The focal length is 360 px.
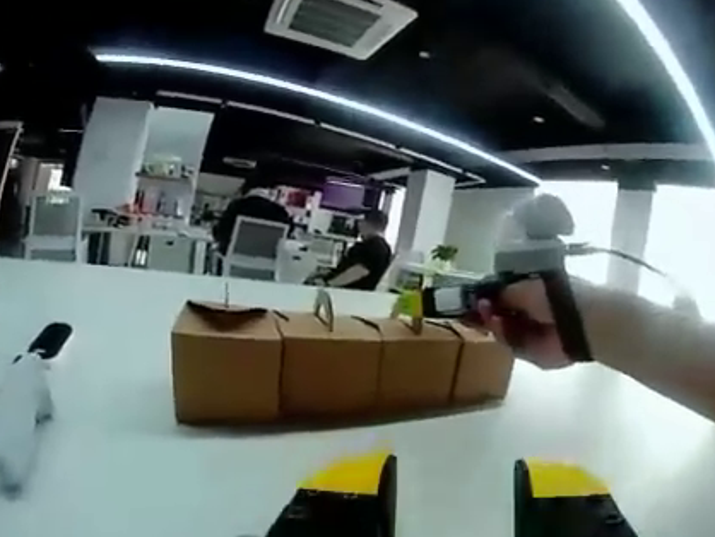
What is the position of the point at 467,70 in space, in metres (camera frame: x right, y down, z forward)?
(0.894, -1.824, 2.836)

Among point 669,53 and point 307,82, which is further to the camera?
point 307,82

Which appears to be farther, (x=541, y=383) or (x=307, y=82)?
(x=307, y=82)

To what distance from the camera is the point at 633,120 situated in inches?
103.68

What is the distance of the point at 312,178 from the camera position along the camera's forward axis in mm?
6154

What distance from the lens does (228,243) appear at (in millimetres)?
2724

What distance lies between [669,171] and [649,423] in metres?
4.713

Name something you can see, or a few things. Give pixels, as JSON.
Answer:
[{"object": "white gadget", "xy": [23, 406]}]

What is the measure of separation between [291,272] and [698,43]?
374.1 centimetres

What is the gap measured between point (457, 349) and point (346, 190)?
323.1 centimetres

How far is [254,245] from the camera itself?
2.778 meters

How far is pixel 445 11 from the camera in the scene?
6.796 ft

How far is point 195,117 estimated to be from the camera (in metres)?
3.614

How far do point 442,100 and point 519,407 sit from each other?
381.7 centimetres

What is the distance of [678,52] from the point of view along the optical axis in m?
1.359

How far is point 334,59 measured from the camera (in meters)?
3.056

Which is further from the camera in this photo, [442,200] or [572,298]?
[442,200]

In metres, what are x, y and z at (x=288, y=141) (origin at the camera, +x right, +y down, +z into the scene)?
(-1.253, -2.133, 5.819)
